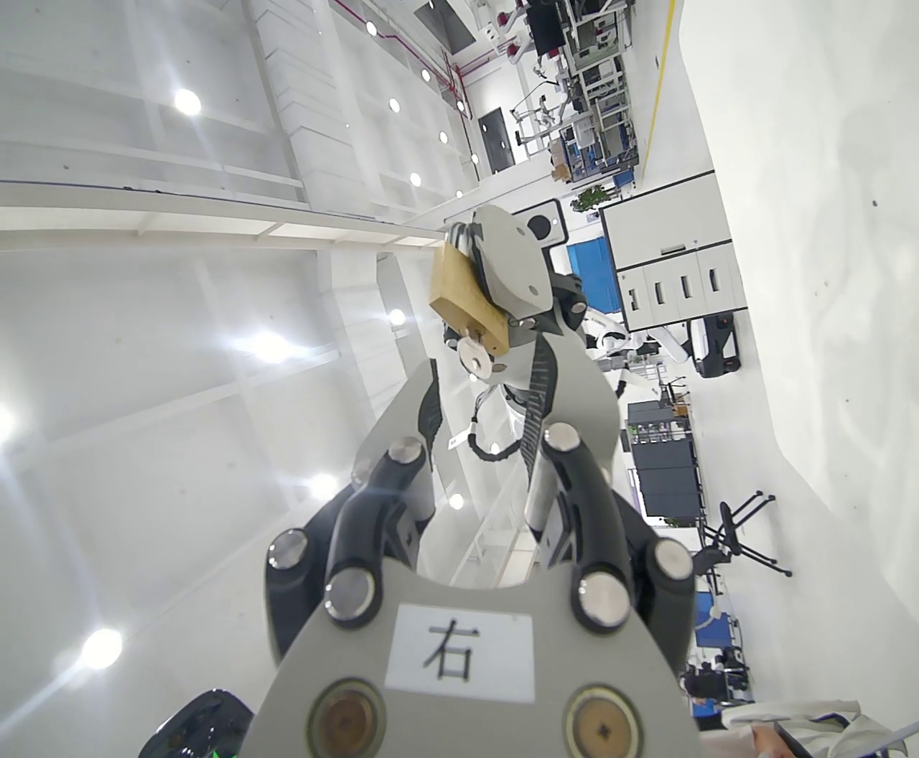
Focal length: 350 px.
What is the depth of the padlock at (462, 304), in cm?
15.0
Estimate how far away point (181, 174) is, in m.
2.88
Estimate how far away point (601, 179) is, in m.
5.26
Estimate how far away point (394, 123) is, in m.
4.71
